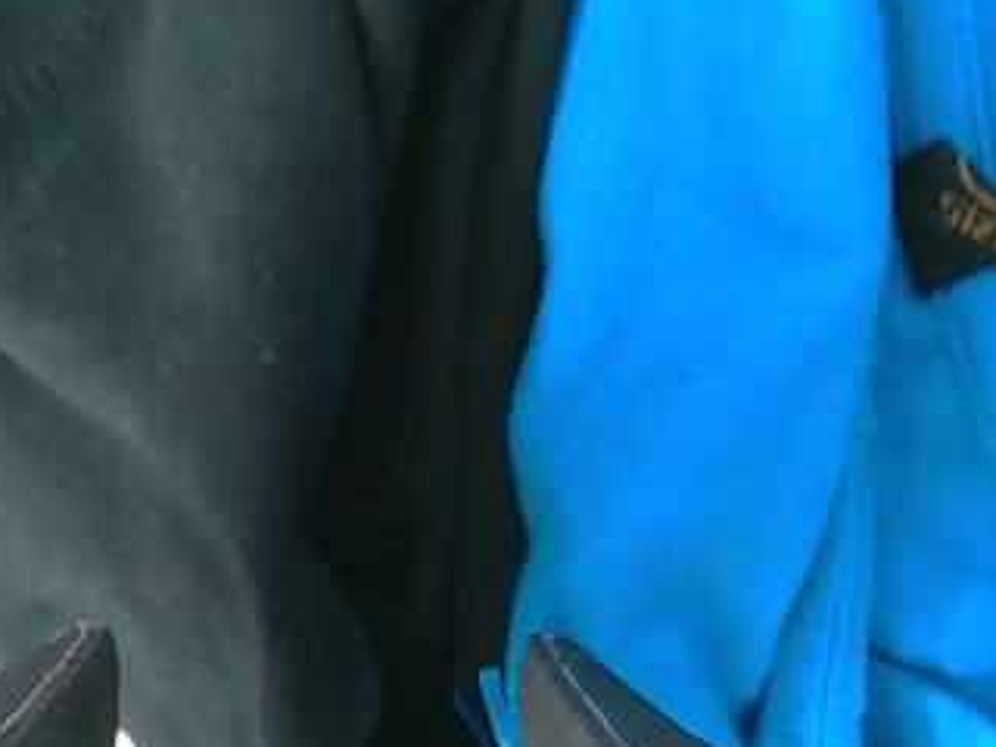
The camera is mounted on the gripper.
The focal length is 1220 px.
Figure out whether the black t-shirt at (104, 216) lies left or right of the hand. Left.
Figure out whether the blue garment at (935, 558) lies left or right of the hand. Right.
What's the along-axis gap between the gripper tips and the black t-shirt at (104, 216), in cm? Roughly 4.5 centimeters.
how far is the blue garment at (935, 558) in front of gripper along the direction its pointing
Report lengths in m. Roughly 0.014 meters.
